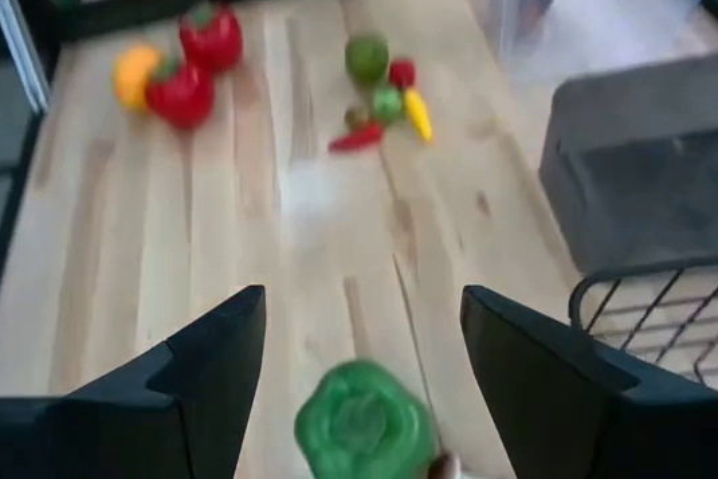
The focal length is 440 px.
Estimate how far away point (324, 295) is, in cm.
35.2
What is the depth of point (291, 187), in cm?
41.0
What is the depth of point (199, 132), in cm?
46.5
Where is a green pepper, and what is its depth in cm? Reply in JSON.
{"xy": [364, 432], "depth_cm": 23.1}
